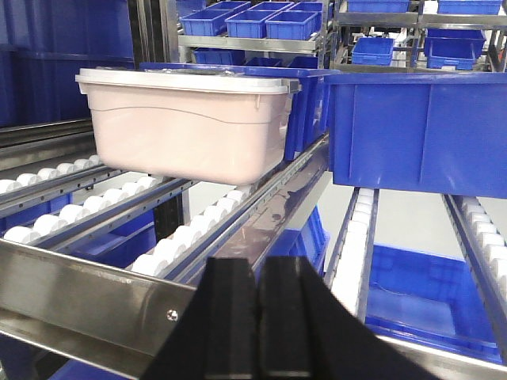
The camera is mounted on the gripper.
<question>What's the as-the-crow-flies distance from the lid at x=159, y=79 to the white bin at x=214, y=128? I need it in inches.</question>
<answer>3.8 inches</answer>
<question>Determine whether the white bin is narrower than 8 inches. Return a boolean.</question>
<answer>true</answer>
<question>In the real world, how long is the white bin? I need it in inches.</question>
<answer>11.5 inches</answer>
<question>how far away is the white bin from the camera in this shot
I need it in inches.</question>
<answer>20.9 inches</answer>
